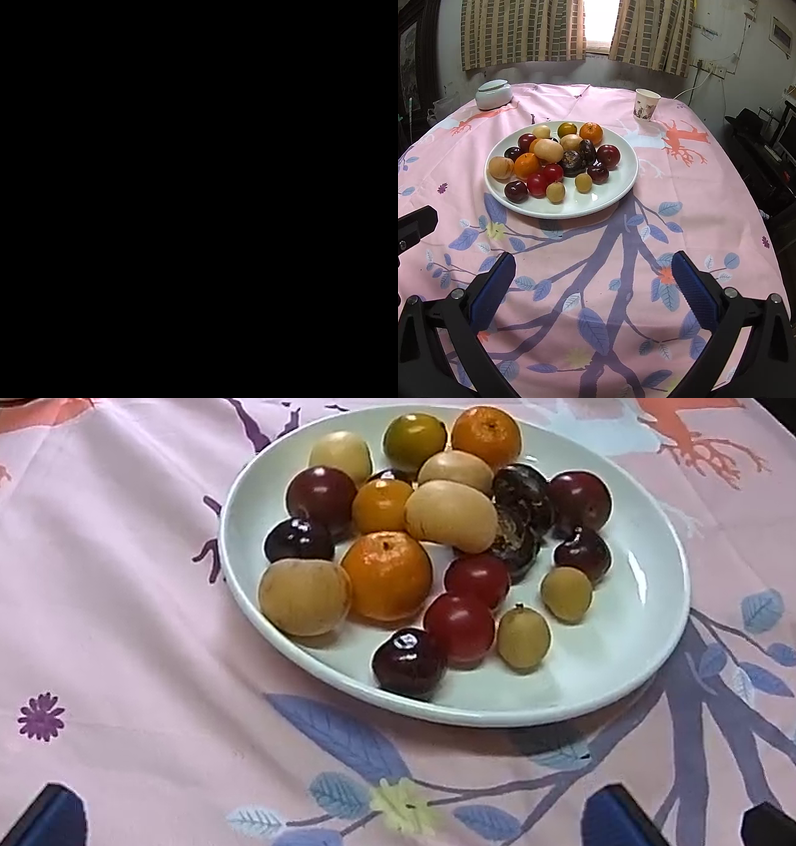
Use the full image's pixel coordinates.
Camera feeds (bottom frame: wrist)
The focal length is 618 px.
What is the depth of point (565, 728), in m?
0.266
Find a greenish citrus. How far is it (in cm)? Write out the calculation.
Location: (415, 441)
Opposite edges: (388, 459), (438, 416)
Size in the image = √((438 − 388)² + (459 − 416)²) = 66 px
Actual size ≈ 4.2 cm
Distance = focal length × actual size / size in the image = 618 × 4.2 / 66 = 39.3 cm
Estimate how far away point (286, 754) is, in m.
0.256
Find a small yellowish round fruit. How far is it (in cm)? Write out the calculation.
Location: (523, 638)
Opposite edges: (509, 667), (535, 611)
Size in the image = √((535 − 509)² + (667 − 611)²) = 62 px
Actual size ≈ 2.9 cm
Distance = focal length × actual size / size in the image = 618 × 2.9 / 62 = 28.9 cm
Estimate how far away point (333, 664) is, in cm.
28.3
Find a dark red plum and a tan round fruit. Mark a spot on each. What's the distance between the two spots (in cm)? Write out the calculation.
Dark red plum: at (409, 664), depth ≈ 25.8 cm
Tan round fruit: at (304, 599), depth ≈ 26.9 cm
Offset in the image plane ≈ 5.3 cm
Depth offset = 26.9 − 25.8 = 1.1 cm
Distance = √(offset in the image plane² + depth offset²) = √(5.3² + 1.1²) = 5.4 cm
